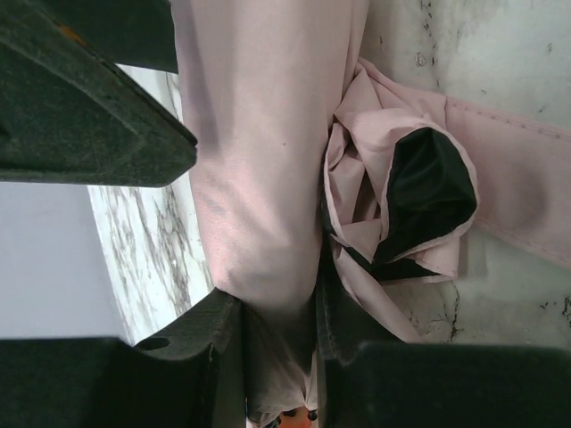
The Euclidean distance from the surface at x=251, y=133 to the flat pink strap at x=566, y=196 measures 75 mm.
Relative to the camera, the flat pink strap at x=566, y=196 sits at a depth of 85 mm.
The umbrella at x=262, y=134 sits 93 mm from the camera.
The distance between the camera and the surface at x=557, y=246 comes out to 90 mm.
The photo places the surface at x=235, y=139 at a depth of 95 mm.
